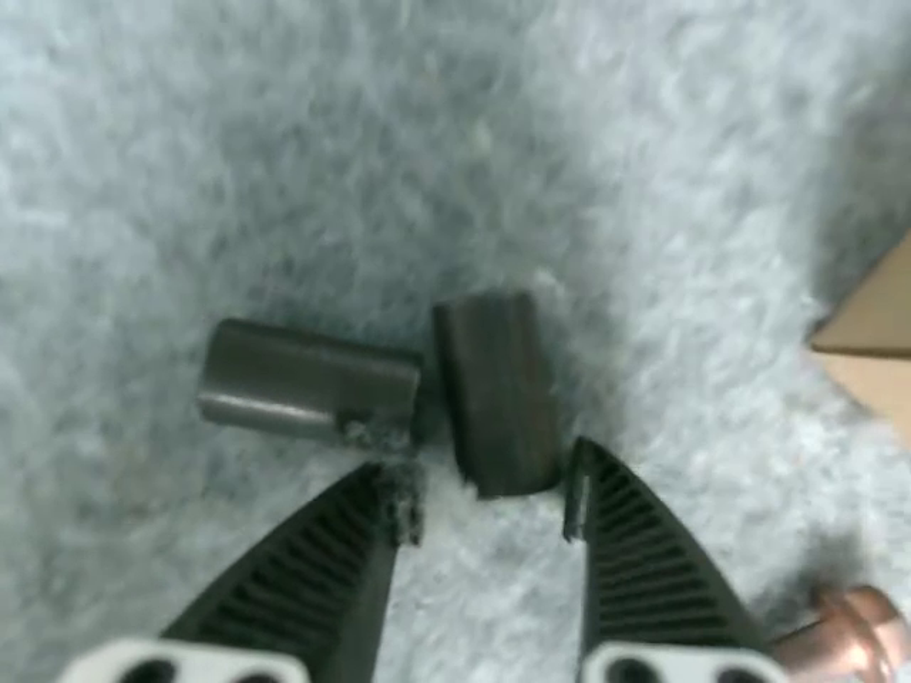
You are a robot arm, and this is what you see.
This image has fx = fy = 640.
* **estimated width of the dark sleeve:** 2 cm
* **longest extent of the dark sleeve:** 3 cm
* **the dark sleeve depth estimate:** 10 cm
